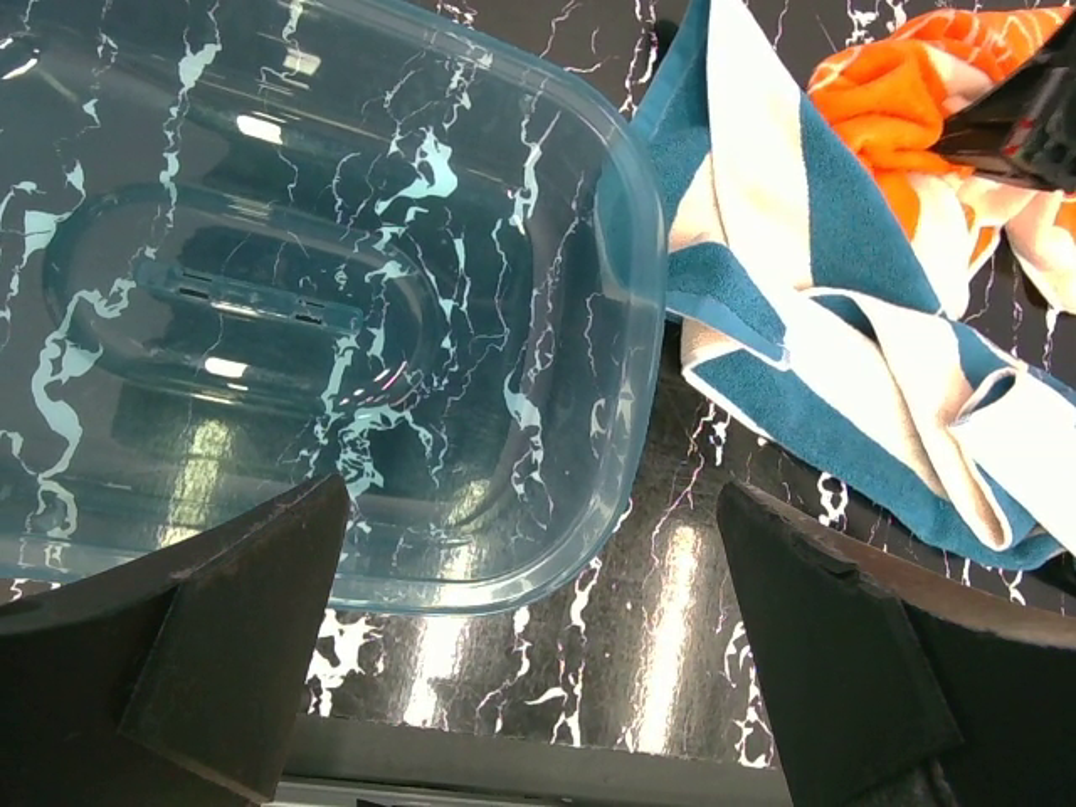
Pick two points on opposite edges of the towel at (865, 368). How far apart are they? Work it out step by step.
True span: about 40.2 cm
Endpoints: (640, 104), (1033, 566)
Apparent span = sqrt((1033 - 640)^2 + (566 - 104)^2) = 607 px
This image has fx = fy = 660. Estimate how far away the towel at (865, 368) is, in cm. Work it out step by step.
Distance from the camera = focal length * true span / apparent span = 660 * 40.2 / 607 = 43.7 cm
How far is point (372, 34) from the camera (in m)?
0.350
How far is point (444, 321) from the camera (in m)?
0.355
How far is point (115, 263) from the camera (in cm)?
30.6
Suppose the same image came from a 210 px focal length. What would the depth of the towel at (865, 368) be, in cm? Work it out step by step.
Distance from the camera = focal length * true span / apparent span = 210 * 40.2 / 607 = 13.9 cm
